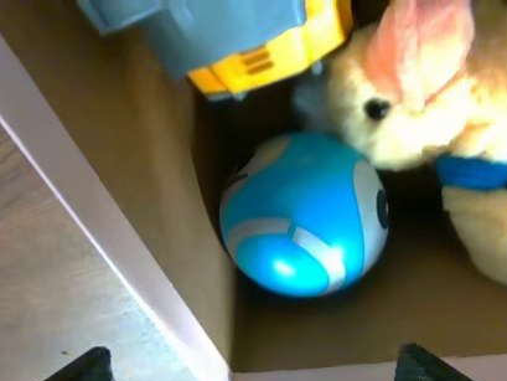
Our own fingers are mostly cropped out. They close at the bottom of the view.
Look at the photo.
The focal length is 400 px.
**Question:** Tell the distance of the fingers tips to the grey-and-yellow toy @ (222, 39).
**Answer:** 3.0 inches

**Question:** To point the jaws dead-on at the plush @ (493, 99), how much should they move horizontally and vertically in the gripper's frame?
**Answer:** 2.6 inches right, 2.1 inches up

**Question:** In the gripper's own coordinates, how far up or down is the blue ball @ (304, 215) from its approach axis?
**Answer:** 0.8 inches up

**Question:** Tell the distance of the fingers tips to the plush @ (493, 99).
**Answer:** 3.8 inches

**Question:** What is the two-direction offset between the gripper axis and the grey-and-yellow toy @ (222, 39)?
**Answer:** 0.3 inches left, 2.8 inches up

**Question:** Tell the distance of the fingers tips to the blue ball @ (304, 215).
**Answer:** 1.9 inches

